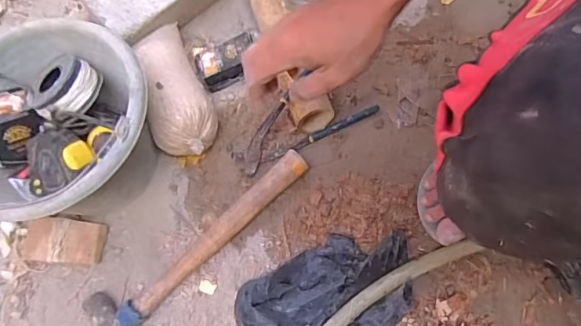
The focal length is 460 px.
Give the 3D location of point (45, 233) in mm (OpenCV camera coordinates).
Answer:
(-324, 96, 634)

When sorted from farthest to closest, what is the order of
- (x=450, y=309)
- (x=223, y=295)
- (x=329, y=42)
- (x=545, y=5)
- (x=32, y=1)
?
(x=32, y=1), (x=223, y=295), (x=450, y=309), (x=329, y=42), (x=545, y=5)

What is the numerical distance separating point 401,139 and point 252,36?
0.276 m

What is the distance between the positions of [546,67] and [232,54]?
0.567 meters

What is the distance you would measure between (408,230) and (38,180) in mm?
484

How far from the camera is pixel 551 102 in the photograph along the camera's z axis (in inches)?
7.38

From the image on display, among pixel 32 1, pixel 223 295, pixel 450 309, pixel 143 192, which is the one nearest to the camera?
pixel 450 309

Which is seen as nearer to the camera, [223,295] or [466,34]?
[223,295]

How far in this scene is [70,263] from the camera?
2.053 feet

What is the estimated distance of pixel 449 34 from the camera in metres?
0.696

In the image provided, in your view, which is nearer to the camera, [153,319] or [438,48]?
[153,319]

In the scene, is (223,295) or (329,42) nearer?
(329,42)

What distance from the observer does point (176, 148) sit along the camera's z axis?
0.638 m

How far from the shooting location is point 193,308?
1.940ft

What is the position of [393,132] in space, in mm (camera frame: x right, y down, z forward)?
(149, -44, 651)

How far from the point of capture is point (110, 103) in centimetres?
69.8

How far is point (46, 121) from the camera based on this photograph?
0.613 metres

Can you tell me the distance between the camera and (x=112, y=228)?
0.653 metres

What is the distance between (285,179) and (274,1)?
27.2cm

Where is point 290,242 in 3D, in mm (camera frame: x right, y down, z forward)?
(1, 107, 608)

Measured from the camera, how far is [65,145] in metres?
0.594

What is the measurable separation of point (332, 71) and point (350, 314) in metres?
0.298

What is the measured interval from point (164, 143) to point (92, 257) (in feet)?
0.589
